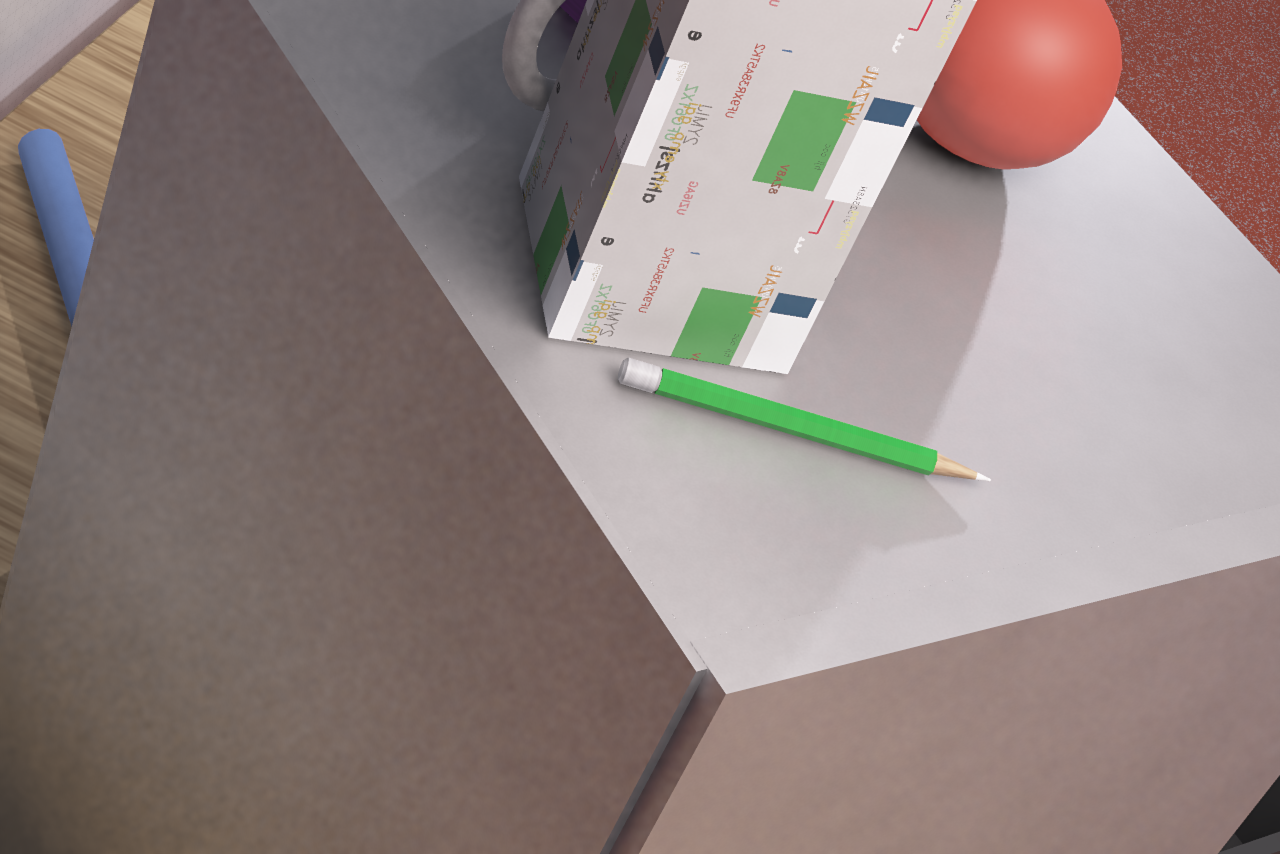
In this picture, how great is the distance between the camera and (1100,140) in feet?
2.909

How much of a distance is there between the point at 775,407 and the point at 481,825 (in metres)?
0.148

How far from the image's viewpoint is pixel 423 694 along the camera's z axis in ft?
2.452

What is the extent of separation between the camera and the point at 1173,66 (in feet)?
10.807

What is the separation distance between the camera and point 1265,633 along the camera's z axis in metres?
0.787

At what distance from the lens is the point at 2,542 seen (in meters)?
1.232

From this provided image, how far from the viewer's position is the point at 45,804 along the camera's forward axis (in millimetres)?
1009

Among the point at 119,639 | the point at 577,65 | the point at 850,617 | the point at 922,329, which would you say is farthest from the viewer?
the point at 119,639

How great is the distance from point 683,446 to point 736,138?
0.086 m

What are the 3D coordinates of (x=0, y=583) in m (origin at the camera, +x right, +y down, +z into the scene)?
(-0.305, 0.075, 1.213)

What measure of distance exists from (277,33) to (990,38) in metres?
0.222

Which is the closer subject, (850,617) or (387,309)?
(850,617)

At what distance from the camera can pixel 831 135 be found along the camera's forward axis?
671mm

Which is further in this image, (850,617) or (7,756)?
(7,756)

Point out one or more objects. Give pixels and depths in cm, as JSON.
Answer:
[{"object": "pencil", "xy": [790, 420], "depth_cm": 70.8}]

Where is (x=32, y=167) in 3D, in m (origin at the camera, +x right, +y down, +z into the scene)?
(-0.336, -0.144, 1.408)

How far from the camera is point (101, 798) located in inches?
37.81

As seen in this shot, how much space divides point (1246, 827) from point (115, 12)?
90.5 cm
